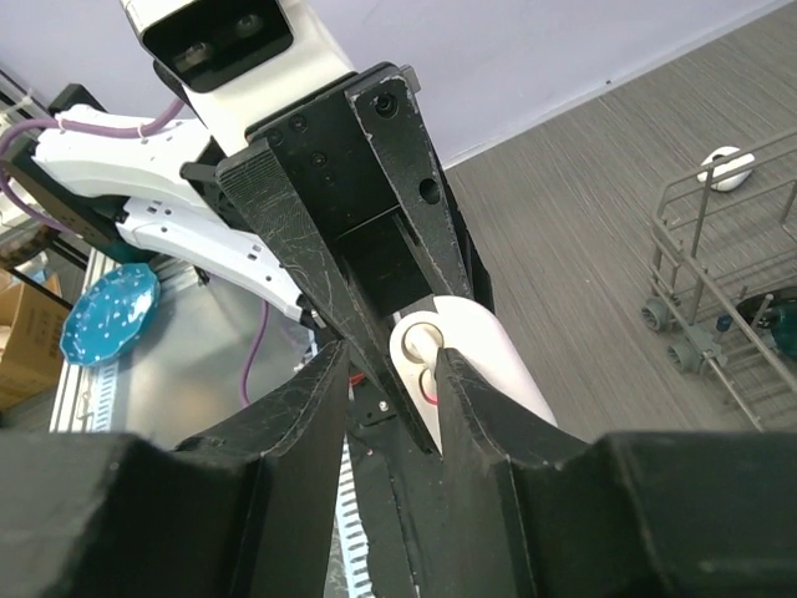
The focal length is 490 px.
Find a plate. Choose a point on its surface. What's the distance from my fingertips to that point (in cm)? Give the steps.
Where the fingertips would meet: pixel (391, 357), depth ~ 14.9 cm
Plate: pixel (108, 318), depth ~ 81.3 cm
Forward = object depth - fingertip depth = 81.3 - 14.9 = 66.4 cm
Right of the fingertips ~ -48.6 cm
Down from the fingertips ~ 1.5 cm
Total distance = sqrt(forward**2 + right**2 + down**2) = sqrt(66.4**2 + (-48.6)**2 + 1.5**2) = 82.3 cm
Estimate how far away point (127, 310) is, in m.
0.801
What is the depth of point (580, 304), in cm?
53.0
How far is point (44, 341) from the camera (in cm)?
202.6
